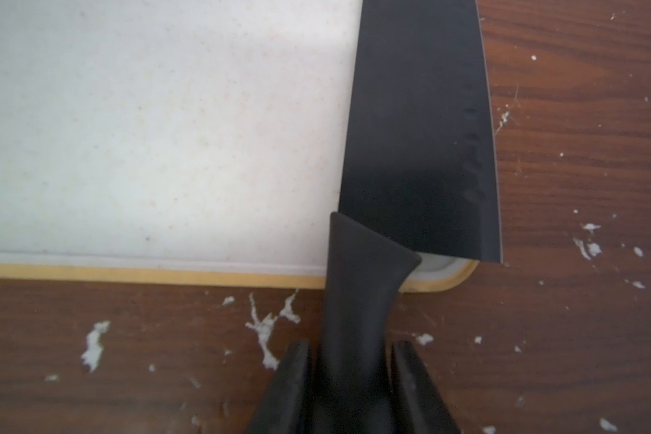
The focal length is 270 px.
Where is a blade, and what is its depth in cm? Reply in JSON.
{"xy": [419, 191], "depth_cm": 11.5}
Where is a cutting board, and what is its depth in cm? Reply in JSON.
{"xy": [148, 79], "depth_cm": 12.2}
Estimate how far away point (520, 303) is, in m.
0.12
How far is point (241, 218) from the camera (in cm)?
11.1
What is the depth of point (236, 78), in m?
0.13
